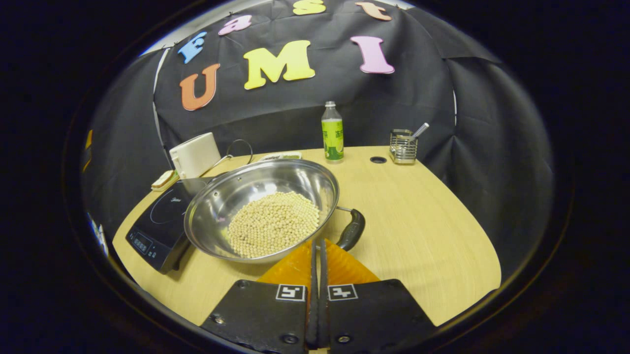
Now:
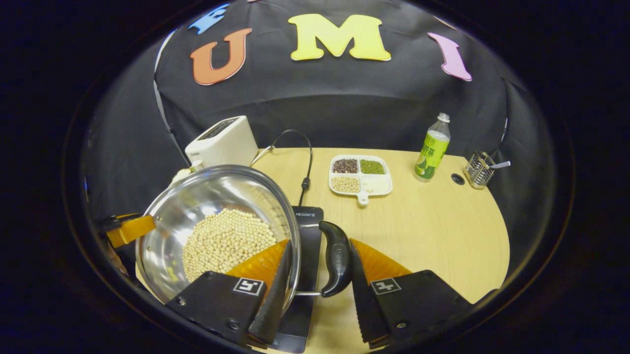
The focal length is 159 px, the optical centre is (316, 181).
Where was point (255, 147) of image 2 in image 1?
[219, 157]
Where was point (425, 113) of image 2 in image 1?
[350, 114]
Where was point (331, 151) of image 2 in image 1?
[269, 154]
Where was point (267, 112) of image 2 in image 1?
[230, 131]
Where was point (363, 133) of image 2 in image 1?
[301, 140]
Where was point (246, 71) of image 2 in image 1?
[216, 100]
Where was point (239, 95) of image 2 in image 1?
[212, 118]
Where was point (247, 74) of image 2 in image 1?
[216, 102]
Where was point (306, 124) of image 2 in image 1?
[257, 138]
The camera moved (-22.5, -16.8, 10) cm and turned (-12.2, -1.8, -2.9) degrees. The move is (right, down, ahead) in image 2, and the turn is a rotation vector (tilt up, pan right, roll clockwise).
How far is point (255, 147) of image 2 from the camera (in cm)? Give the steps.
Match in image 1: (219, 157)
Lens distortion: too large to triangulate
Depth ≈ 51.9 cm
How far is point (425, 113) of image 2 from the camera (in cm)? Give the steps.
Match in image 1: (350, 114)
Lens distortion: too large to triangulate
Depth ≈ 47.6 cm
